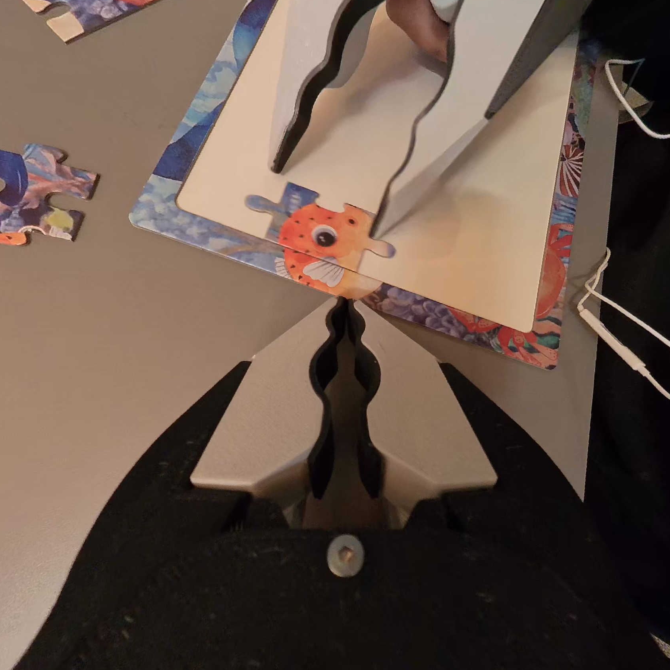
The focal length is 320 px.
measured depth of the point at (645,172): 7.6 inches
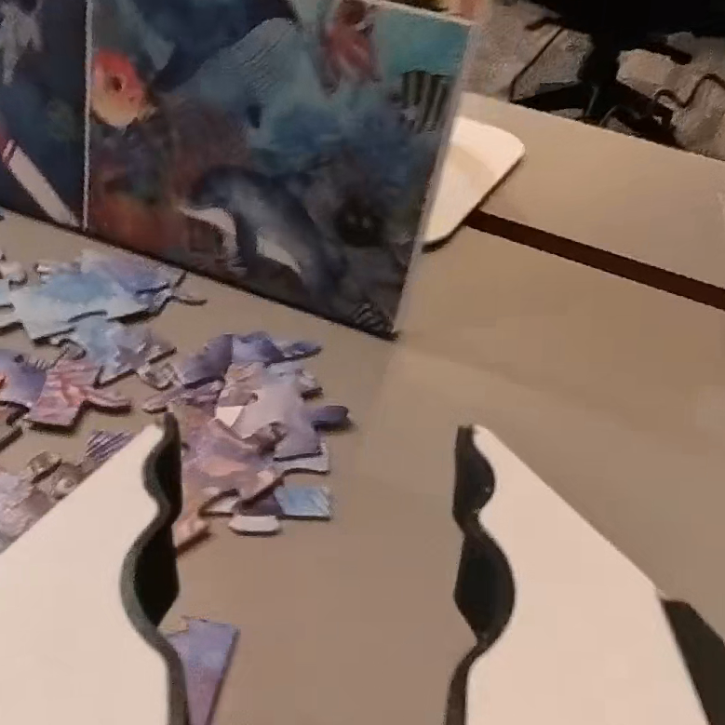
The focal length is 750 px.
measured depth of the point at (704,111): 109.7 inches
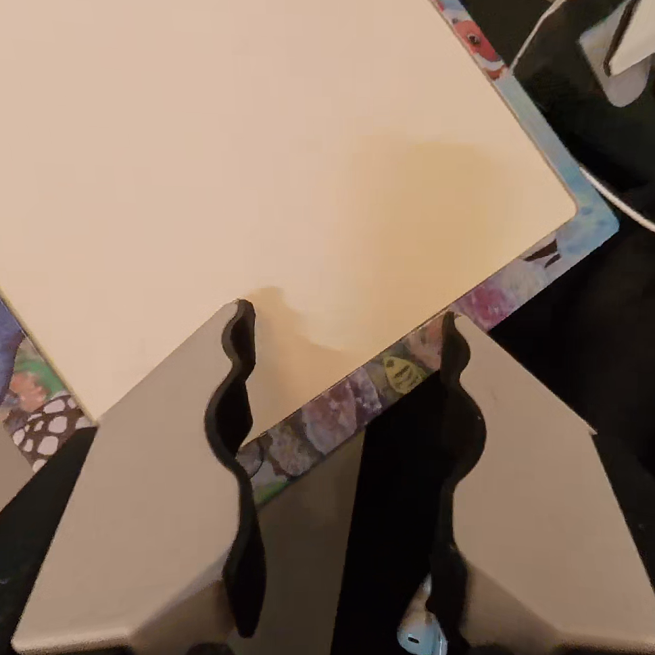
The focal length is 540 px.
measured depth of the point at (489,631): 2.6 inches
